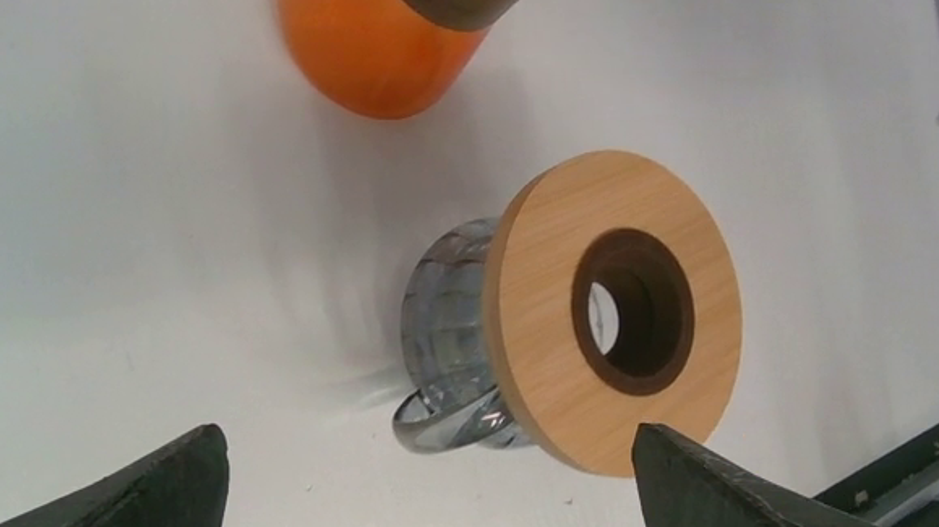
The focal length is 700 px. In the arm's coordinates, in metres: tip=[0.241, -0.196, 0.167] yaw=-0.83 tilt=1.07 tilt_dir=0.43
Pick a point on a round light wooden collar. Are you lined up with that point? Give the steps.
Round light wooden collar: pixel (608, 224)
Spot straight below the gripper: (240, 436)
Error right in the image ~ 0.102 m
Error up in the image ~ 0.076 m
Image right, in the arm's axes = (cos(yaw), sin(yaw)) = (cos(-0.83), sin(-0.83)) = (0.675, -0.738)
Image up, in the arm's axes = (-sin(yaw), cos(yaw)) = (0.738, 0.675)
Move = error right * image right + error up * image up = 0.102 * (0.675, -0.738) + 0.076 * (0.738, 0.675) = (0.125, -0.024) m
New position = tip + move = (0.241, -0.196) + (0.125, -0.024) = (0.366, -0.220) m
Length of the move = sqrt(0.125**2 + (-0.024)**2) = 0.127 m
Lined up (within 0.02 m)? 0.127 >= 0.02, so no
